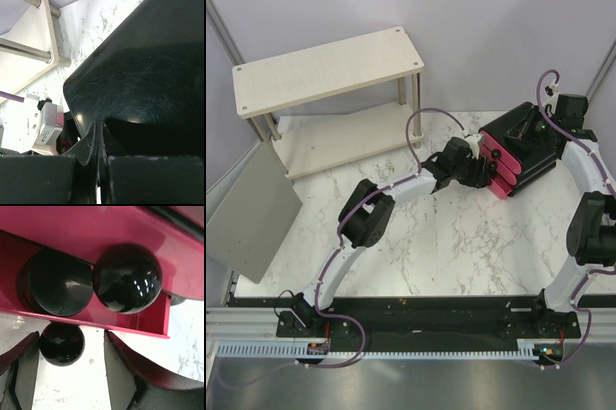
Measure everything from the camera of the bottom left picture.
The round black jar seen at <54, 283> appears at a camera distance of 12.4 centimeters.
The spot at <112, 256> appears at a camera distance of 9.3 centimeters.
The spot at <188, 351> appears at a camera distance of 27.3 centimeters.
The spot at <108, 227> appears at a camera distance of 8.4 centimeters.
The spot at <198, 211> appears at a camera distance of 7.0 centimeters.
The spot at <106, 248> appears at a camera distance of 10.1 centimeters.
